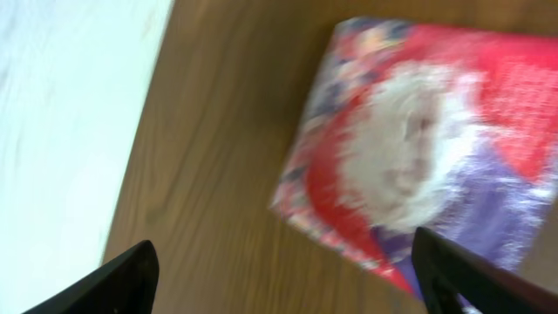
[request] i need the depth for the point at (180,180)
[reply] about 0.291 m
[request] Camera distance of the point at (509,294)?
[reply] about 0.057 m
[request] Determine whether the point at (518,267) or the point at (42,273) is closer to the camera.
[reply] the point at (518,267)
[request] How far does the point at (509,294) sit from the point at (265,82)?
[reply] about 0.219 m
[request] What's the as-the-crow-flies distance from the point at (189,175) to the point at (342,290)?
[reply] about 0.176 m
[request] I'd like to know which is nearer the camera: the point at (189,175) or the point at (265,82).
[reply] the point at (265,82)
